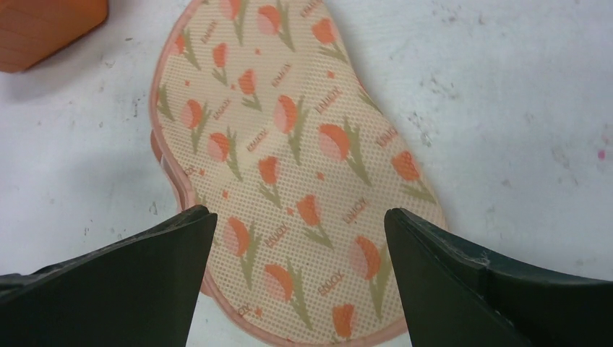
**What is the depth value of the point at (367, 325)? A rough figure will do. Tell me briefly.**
Close to 8 inches.

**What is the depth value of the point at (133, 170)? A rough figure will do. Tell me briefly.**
Close to 14 inches.

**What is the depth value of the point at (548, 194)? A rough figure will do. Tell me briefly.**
Close to 8 inches.

